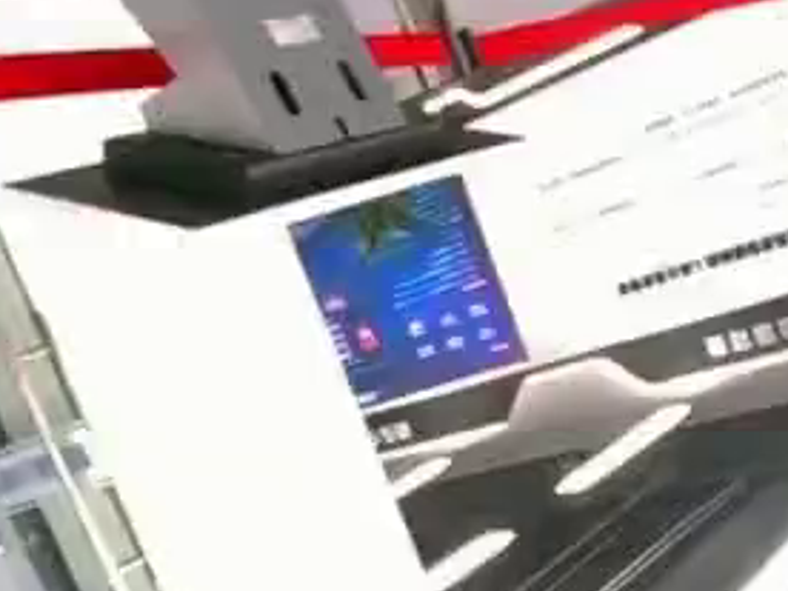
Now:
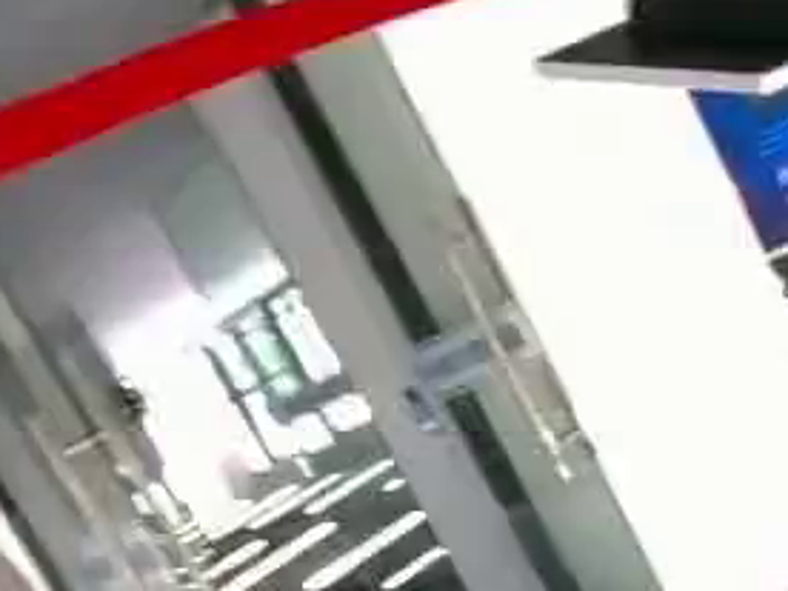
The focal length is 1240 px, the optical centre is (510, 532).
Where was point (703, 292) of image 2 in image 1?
[288, 431]
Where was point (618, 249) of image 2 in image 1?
[201, 380]
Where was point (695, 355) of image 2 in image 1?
[274, 491]
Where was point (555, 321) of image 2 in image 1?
[127, 444]
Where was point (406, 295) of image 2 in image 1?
out of view
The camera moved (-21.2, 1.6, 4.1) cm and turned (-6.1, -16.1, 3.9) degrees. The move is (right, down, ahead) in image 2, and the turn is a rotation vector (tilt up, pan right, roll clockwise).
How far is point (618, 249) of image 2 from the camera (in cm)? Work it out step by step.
Match in image 1: (201, 380)
Lens distortion: small
With the camera's turn undone = (201, 380) rotated by (6.1, 16.1, -3.9) degrees = (539, 259)
Shift in x = 539 − 618 = -79 px
Pixels from centre = 539 − 510 = 29 px
Depth = (focal length × move right − pixels from centre × move ahead) ÷ shift = (1240 × (-21.2) − 29 × 4.1) ÷ (-79) = (-26288 − 118.9) ÷ (-79) = -26406.9 ÷ (-79) = 334.3 cm
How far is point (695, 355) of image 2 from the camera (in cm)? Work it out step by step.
Match in image 1: (274, 491)
Lens distortion: small
With the camera's turn undone = (274, 491) rotated by (6.1, 16.1, -3.9) degrees = (618, 363)
Shift in x = 618 − 695 = -77 px
Pixels from centre = 618 − 510 = 108 px
Depth = (focal length × move right − pixels from centre × move ahead) ÷ shift = (1240 × (-21.2) − 108 × 4.1) ÷ (-77) = (-26288 − 442.8) ÷ (-77) = -26730.8 ÷ (-77) = 347.2 cm
